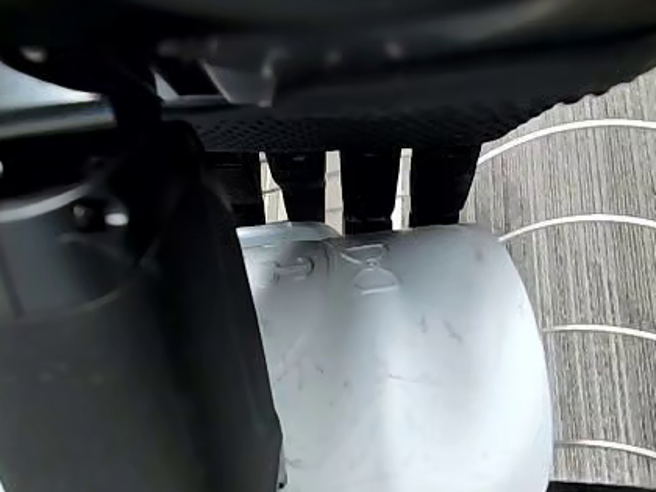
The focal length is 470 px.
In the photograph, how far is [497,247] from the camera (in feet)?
0.35

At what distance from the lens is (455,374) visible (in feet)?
0.30

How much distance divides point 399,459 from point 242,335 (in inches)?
1.76

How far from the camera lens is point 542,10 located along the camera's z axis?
0.05 metres

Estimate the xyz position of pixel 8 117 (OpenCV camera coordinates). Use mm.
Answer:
(-32, -13, 49)

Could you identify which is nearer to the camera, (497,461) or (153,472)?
(153,472)

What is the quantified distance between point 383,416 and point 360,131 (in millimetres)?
53

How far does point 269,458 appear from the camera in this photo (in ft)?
0.23

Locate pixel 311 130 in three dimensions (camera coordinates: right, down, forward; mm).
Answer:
(-3, -19, 80)

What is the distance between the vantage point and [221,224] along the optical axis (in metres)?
0.06

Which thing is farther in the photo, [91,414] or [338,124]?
[338,124]

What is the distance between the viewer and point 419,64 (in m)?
0.05

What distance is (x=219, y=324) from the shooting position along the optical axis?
5.8 centimetres

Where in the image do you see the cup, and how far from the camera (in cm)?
(420, 374), 9.1 cm

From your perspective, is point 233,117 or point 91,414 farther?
point 233,117

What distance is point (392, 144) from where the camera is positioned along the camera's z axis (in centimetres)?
9.1

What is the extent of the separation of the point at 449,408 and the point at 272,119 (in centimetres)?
6.2

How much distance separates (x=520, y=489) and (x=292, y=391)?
5.0cm
